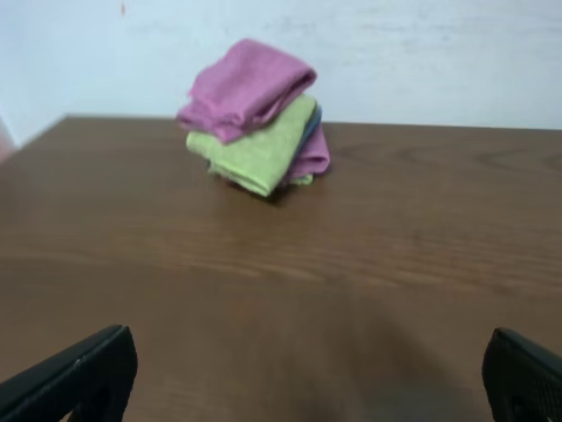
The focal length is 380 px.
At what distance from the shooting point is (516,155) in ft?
1.732

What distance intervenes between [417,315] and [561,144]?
415 millimetres

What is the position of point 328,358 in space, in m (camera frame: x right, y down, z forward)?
(0.039, 0.121, 0.310)

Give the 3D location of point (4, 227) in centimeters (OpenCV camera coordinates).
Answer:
(-33.3, 2.0, 47.8)

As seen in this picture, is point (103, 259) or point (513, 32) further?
point (513, 32)

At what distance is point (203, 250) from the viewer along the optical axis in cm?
42.2

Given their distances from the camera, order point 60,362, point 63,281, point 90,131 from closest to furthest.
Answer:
1. point 60,362
2. point 63,281
3. point 90,131

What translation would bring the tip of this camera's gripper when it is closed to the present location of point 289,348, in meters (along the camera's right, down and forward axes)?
(0.002, 0.082, 0.225)

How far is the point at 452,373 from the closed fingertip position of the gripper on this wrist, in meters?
0.253

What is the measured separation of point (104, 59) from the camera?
0.691m

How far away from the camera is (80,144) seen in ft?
2.096

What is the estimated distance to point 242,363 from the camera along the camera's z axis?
1.027ft

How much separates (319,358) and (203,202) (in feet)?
0.846

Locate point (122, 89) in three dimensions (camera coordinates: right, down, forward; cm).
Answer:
(-29.0, -22.3, 71.7)

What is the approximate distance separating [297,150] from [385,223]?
0.134m

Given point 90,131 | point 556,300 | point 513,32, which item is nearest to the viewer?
point 556,300

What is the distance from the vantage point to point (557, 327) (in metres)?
0.311

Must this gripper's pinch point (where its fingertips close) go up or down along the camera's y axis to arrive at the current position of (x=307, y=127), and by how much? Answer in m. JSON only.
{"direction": "up", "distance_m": 0.138}

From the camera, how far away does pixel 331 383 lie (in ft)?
0.961

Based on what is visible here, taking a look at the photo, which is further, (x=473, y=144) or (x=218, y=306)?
(x=473, y=144)

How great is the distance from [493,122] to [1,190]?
0.754 metres

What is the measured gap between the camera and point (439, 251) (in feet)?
1.289

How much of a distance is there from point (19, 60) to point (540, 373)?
0.899 metres

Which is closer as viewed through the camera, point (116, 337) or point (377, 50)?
point (116, 337)

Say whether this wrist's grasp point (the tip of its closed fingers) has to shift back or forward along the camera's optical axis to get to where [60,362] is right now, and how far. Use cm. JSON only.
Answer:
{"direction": "back", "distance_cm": 2.1}

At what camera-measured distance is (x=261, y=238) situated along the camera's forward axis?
0.431 metres

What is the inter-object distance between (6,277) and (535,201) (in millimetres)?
605
